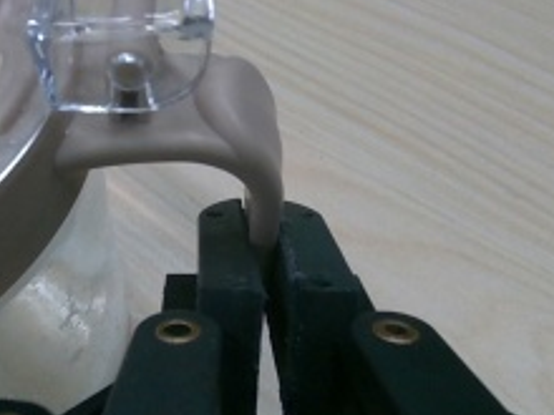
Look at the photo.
Which is farther away in this picture, the spot at pixel (190, 227) or the spot at pixel (220, 3)?

the spot at pixel (220, 3)

How far from the spot at pixel (195, 121) is the spot at pixel (409, 167)?

~12.1 centimetres

Which is farther away in this picture, the spot at pixel (542, 267) or the spot at pixel (46, 207)?

the spot at pixel (542, 267)

Estimate the real-world distance between the spot at pixel (542, 267) and the spot at pixel (220, 3).

~15.3 centimetres

Out of the spot at pixel (409, 167) and the spot at pixel (263, 270), which one is the farther away?

the spot at pixel (409, 167)

From where this photo was taken, how far away is the spot at pixel (195, 121)?

~7.9 centimetres

